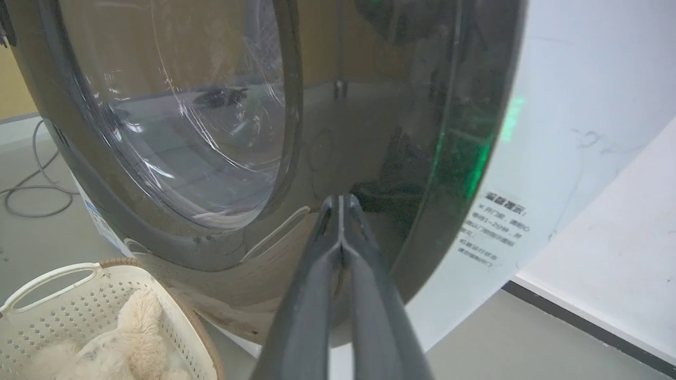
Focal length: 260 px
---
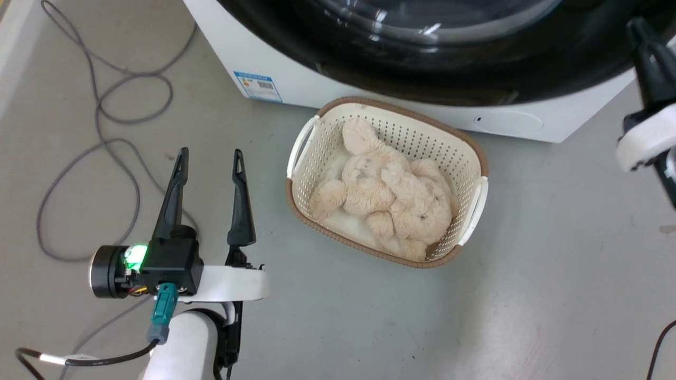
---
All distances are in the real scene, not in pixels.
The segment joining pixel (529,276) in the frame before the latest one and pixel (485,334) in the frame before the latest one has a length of 20.4 centimetres.
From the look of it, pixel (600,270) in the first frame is 60.7 centimetres from the camera.
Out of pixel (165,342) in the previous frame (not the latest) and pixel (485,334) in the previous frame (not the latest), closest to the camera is pixel (165,342) in the previous frame (not the latest).
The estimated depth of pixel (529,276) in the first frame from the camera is 68.8 centimetres.
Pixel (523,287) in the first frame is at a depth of 71.1 centimetres.
